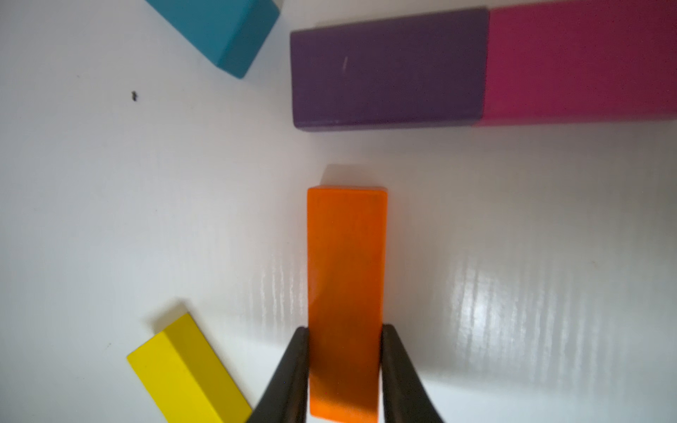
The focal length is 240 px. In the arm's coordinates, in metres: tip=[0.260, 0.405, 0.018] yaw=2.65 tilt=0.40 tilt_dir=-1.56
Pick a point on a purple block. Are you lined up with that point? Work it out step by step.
Purple block: pixel (389, 69)
Spot straight below the gripper: (340, 345)
Offset right in the picture ~ 0.016 m
Offset up in the picture ~ 0.093 m
Picture right, in the arm's axes = (cos(yaw), sin(yaw)) = (cos(2.65), sin(2.65)) = (-0.882, 0.472)
Picture up, in the arm's axes = (-sin(yaw), cos(yaw)) = (-0.472, -0.882)
Move = offset right * picture right + offset up * picture up = 0.016 * (-0.882, 0.472) + 0.093 * (-0.472, -0.882) = (-0.058, -0.074) m
Target = tip + move = (0.260, 0.405) + (-0.058, -0.074) = (0.202, 0.331) m
Distance to move = sqrt((-0.058)**2 + (-0.074)**2) = 0.094 m
Lined up (within 0.02 m)? 0.094 >= 0.02, so no
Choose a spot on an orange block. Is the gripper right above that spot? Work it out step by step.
Orange block: pixel (346, 292)
Spot straight below the gripper: (340, 345)
Offset right in the picture ~ 0.003 m
Offset up in the picture ~ 0.024 m
Picture right, in the arm's axes = (cos(yaw), sin(yaw)) = (cos(2.65), sin(2.65)) = (-0.882, 0.472)
Picture up, in the arm's axes = (-sin(yaw), cos(yaw)) = (-0.472, -0.882)
Move = offset right * picture right + offset up * picture up = 0.003 * (-0.882, 0.472) + 0.024 * (-0.472, -0.882) = (-0.014, -0.020) m
Target = tip + move = (0.260, 0.405) + (-0.014, -0.020) = (0.246, 0.385) m
Distance to move = sqrt((-0.014)**2 + (-0.020)**2) = 0.024 m
Lined up (within 0.02 m)? 0.024 >= 0.02, so no
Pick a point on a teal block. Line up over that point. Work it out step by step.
Teal block: pixel (219, 29)
Spot straight below the gripper: (340, 345)
Offset right in the picture ~ -0.045 m
Offset up in the picture ~ 0.111 m
Picture right, in the arm's axes = (cos(yaw), sin(yaw)) = (cos(2.65), sin(2.65)) = (-0.882, 0.472)
Picture up, in the arm's axes = (-sin(yaw), cos(yaw)) = (-0.472, -0.882)
Move = offset right * picture right + offset up * picture up = -0.045 * (-0.882, 0.472) + 0.111 * (-0.472, -0.882) = (-0.013, -0.119) m
Target = tip + move = (0.260, 0.405) + (-0.013, -0.119) = (0.247, 0.286) m
Distance to move = sqrt((-0.013)**2 + (-0.119)**2) = 0.120 m
Lined up already (within 0.02 m)? 0.120 >= 0.02, so no
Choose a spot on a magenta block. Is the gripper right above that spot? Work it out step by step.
Magenta block: pixel (582, 61)
Spot straight below the gripper: (340, 345)
Offset right in the picture ~ 0.069 m
Offset up in the picture ~ 0.092 m
Picture right, in the arm's axes = (cos(yaw), sin(yaw)) = (cos(2.65), sin(2.65)) = (-0.882, 0.472)
Picture up, in the arm's axes = (-sin(yaw), cos(yaw)) = (-0.472, -0.882)
Move = offset right * picture right + offset up * picture up = 0.069 * (-0.882, 0.472) + 0.092 * (-0.472, -0.882) = (-0.104, -0.049) m
Target = tip + move = (0.260, 0.405) + (-0.104, -0.049) = (0.156, 0.356) m
Distance to move = sqrt((-0.104)**2 + (-0.049)**2) = 0.115 m
Lined up (within 0.02 m)? 0.115 >= 0.02, so no
